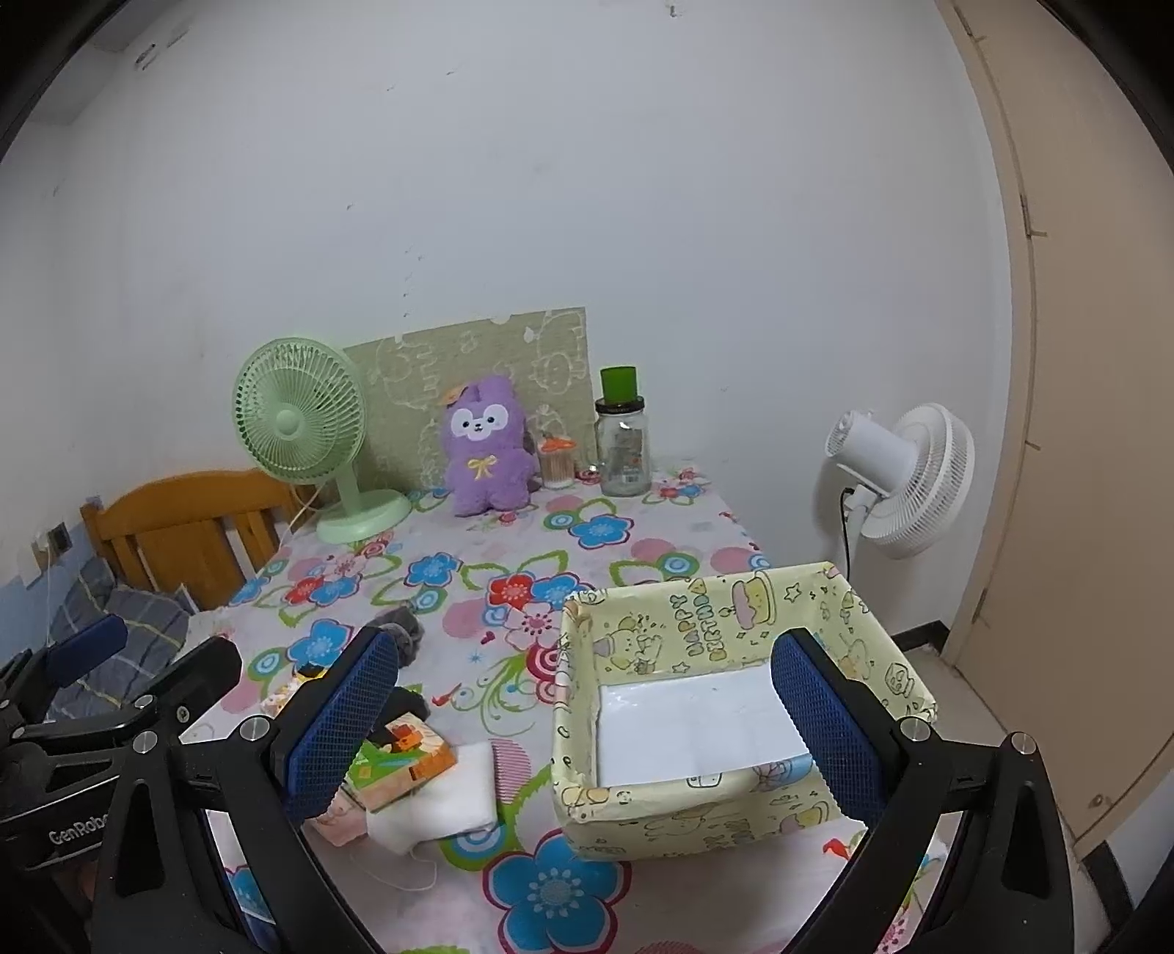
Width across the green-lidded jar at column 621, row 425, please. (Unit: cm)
Approx. 7.5 cm
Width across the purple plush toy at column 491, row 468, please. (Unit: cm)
Approx. 12.0 cm
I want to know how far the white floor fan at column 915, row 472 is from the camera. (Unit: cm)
Approx. 60.8 cm
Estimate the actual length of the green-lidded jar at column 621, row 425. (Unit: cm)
Approx. 19.1 cm
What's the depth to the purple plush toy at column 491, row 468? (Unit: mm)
Approx. 658 mm
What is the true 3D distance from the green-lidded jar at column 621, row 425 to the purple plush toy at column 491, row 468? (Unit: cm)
Approx. 20.0 cm
